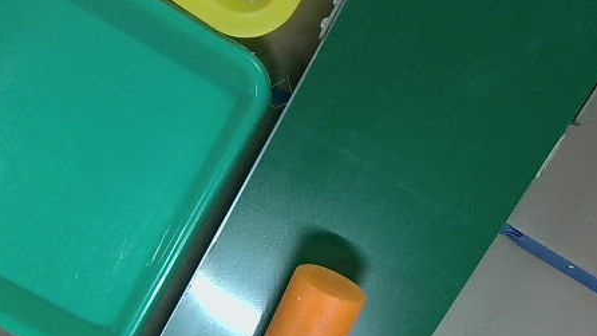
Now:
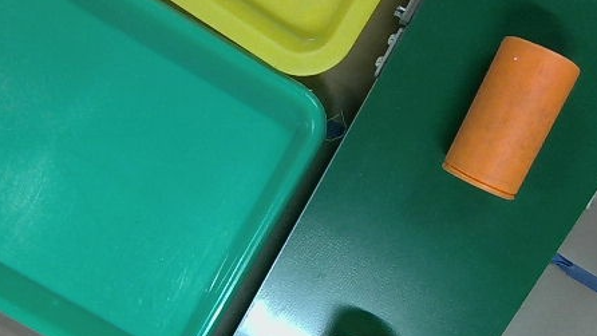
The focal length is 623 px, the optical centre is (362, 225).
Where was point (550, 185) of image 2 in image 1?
[500, 153]
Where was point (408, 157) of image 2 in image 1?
[355, 123]
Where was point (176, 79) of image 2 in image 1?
[109, 40]
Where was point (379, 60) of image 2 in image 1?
[324, 22]
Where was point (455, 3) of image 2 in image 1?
out of view
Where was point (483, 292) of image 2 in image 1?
[432, 263]
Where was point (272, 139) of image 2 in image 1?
[214, 105]
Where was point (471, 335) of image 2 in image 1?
[420, 306]
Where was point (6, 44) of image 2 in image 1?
out of view
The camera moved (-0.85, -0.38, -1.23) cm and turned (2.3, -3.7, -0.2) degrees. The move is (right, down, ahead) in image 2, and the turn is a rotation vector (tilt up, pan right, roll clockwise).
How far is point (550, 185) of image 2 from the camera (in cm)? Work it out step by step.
In image 1: (500, 153)
Lens distortion: small
With the camera's turn undone = (500, 153) rotated by (-2.3, 3.7, 0.2) degrees = (542, 178)
Disparity in x = 542 - 550 = -8 px, too small to triangulate
Depth by eye ≈ 37.8 cm
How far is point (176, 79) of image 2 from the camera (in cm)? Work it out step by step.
In image 1: (109, 40)
Lens distortion: small
With the camera's turn undone = (109, 40) rotated by (-2.3, 3.7, 0.2) degrees = (158, 70)
Disparity in x = 158 - 176 = -18 px
Pixels from centre = 158 - 362 = -204 px
Depth = (focal length · move right - pixels from centre · move ahead) / disparity = (623 · (-0.85) - (-204) · (-1.23)) / (-18) = (-529.55 - 250.92) / (-18) = -780.47 / (-18) = 43.4 cm
